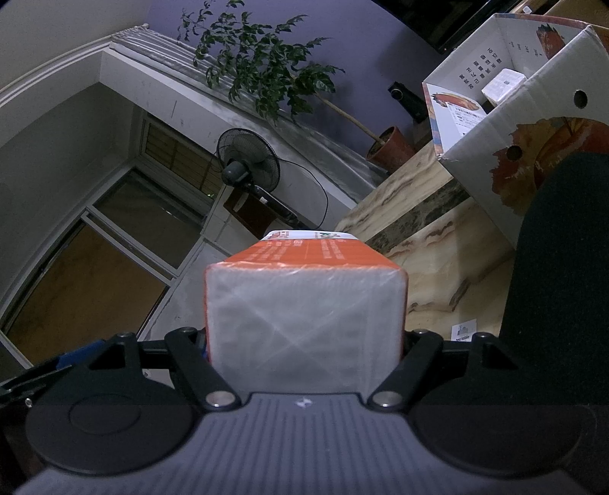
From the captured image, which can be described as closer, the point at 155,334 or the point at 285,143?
the point at 285,143

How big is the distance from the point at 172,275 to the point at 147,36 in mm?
2387

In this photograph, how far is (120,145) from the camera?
2.710m

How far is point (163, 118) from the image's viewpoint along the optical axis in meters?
1.689

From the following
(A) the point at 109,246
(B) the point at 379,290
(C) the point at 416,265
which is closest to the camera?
(B) the point at 379,290

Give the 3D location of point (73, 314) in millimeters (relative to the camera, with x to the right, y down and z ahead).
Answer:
(-2528, 689, 2235)

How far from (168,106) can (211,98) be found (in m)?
0.334

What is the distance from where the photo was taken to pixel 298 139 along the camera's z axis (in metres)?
1.669

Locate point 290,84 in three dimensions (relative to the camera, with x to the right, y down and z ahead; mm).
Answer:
(-94, -898, 1356)

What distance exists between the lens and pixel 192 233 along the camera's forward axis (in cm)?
315.7

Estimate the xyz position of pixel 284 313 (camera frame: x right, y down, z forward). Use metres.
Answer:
(-0.007, 0.018, 0.078)

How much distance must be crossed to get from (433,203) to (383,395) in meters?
0.653

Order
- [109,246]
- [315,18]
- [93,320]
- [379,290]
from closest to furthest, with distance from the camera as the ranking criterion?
[379,290], [315,18], [93,320], [109,246]

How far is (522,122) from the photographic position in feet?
0.560

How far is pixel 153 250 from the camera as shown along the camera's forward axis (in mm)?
2887

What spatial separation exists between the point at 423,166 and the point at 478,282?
1.700ft

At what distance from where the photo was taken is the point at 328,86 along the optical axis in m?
1.241

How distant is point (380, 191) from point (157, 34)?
6.859 ft

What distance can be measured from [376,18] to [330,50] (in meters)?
0.369

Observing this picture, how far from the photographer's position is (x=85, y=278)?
242.0 cm

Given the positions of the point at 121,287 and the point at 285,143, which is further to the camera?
the point at 121,287

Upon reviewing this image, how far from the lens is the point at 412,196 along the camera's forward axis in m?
0.749

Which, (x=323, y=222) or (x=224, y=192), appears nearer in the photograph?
(x=323, y=222)
